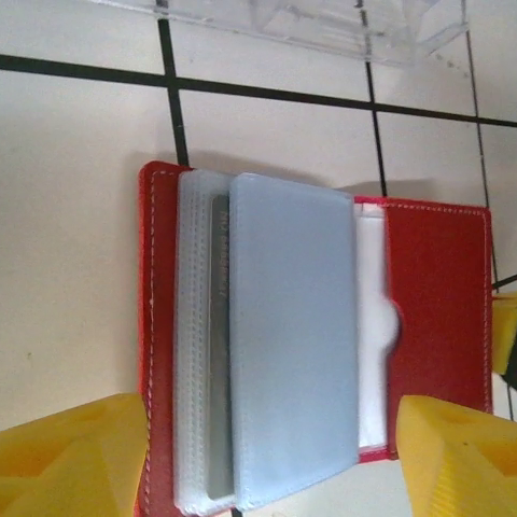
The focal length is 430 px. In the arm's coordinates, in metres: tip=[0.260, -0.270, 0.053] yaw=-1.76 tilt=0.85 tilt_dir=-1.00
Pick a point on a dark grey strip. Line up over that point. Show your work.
Dark grey strip: at (219, 376)
Spot straight below the gripper: (199, 392)
Offset right in the picture ≈ 0.005 m
Offset up in the picture ≈ 0.004 m
Picture right, in the arm's axes = (cos(yaw), sin(yaw)) = (cos(-1.76), sin(-1.76)) = (-0.188, -0.982)
Picture up, in the arm's axes = (-sin(yaw), cos(yaw)) = (0.982, -0.188)
Move = offset right × picture right + offset up × picture up = 0.005 × (-0.188, -0.982) + 0.004 × (0.982, -0.188) = (0.003, -0.006) m
New position = tip + move = (0.260, -0.270) + (0.003, -0.006) = (0.263, -0.276) m
Length of the move = √(0.003² + (-0.006)²) = 0.007 m
Lined up before moving (within 0.02 m)? 0.007 < 0.02, so yes
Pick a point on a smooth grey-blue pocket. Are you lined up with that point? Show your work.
Smooth grey-blue pocket: at (293, 345)
Spot straight below the gripper: (199, 392)
Offset right in the picture ≈ 0.030 m
Offset up in the picture ≈ 0.011 m
Picture right, in the arm's axes = (cos(yaw), sin(yaw)) = (cos(-1.76), sin(-1.76)) = (-0.188, -0.982)
Picture up, in the arm's axes = (-sin(yaw), cos(yaw)) = (0.982, -0.188)
Move = offset right × picture right + offset up × picture up = 0.030 × (-0.188, -0.982) + 0.011 × (0.982, -0.188) = (0.005, -0.032) m
New position = tip + move = (0.260, -0.270) + (0.005, -0.032) = (0.265, -0.302) m
Length of the move = √(0.005² + (-0.032)²) = 0.032 m
Lined up (within 0.02 m)? 0.032 ≥ 0.02, so no
